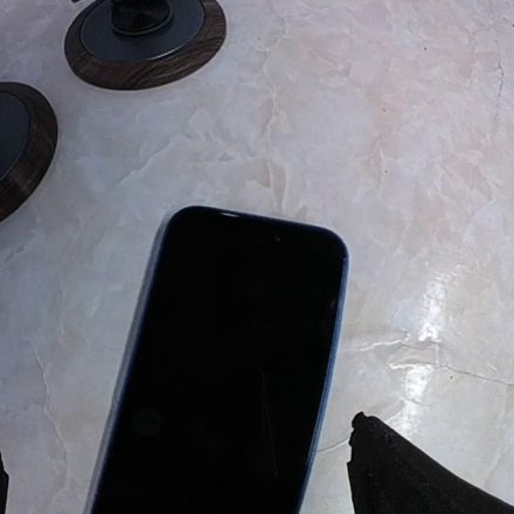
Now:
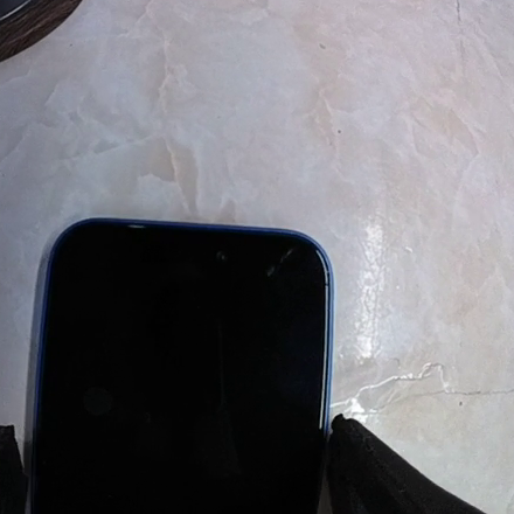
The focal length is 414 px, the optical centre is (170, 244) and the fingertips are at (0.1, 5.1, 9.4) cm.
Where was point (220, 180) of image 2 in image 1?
[299, 192]
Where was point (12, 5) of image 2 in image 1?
[167, 47]
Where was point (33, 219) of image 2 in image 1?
[171, 196]
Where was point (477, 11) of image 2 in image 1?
out of view
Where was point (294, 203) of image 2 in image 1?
[347, 214]
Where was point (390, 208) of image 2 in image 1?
[414, 228]
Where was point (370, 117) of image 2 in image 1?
[411, 164]
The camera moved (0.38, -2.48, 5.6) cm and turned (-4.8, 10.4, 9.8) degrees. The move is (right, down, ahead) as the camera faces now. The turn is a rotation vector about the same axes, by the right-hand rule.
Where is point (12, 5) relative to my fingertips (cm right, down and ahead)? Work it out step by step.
Same point in image 1: (167, 47)
Lens distortion: too large to triangulate
Depth by eye ≈ 12.8 cm
Right of the camera ≈ -5.9 cm
Down from the camera ≈ -8.9 cm
From the fingertips = (right, down, depth) − fingertips = (-5.9, -8.9, 12.8) − (0.1, 5.1, 9.4) = (-6.0, -14.0, 3.4) cm
Would the fingertips close on that exact spot? no
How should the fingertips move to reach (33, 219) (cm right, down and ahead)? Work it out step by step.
Same point in image 1: (171, 196)
Lens distortion: small
Corrected for the turn = (171, 196) rotated by (4.8, -10.4, -9.8) degrees = (83, 166)
Shift in y = 166 − 219 = -53 px
Pixels from centre = 166 − 244 = -78 px
Depth = (focal length × move down − pixels from centre × move ahead) ÷ shift = (414 × (-2.48) − (-78) × 5.6) ÷ (-53) = (-1026.72 − (-436.8)) ÷ (-53) = -589.92 ÷ (-53) = 11.1 cm
Right of the camera ≈ -3.9 cm
Down from the camera ≈ -0.7 cm
From the fingertips = (right, down, depth) − fingertips = (-3.9, -0.7, 11.1) − (0.1, 5.1, 9.4) = (-4.0, -5.8, 1.7) cm
Would the fingertips close on that exact spot? no
